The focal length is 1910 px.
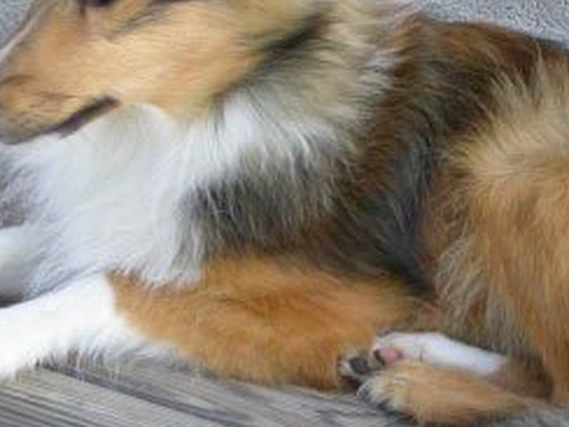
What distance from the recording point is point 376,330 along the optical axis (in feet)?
10.2

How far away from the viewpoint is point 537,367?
302cm

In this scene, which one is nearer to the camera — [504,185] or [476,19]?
[504,185]

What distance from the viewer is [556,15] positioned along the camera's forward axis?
357 centimetres

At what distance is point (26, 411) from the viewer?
2.97 meters

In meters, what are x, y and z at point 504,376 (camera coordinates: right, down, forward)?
(0.35, 0.26, 3.04)

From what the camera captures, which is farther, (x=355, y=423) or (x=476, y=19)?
(x=476, y=19)

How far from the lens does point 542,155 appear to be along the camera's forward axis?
9.90ft

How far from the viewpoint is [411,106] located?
317 centimetres

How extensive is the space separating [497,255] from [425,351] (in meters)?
0.21

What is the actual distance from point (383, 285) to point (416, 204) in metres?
0.15

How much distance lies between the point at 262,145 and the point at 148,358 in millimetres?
388

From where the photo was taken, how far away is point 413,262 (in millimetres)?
3112

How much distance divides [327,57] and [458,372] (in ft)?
1.82

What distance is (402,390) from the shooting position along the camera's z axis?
2928 mm

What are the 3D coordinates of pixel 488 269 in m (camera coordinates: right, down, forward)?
(0.32, 0.09, 3.00)

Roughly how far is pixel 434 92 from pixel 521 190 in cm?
30

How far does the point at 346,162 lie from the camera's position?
10.2 ft

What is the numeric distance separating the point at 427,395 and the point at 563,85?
0.59 metres

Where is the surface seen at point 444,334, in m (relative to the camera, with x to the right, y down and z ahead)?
(0.26, 0.20, 3.10)
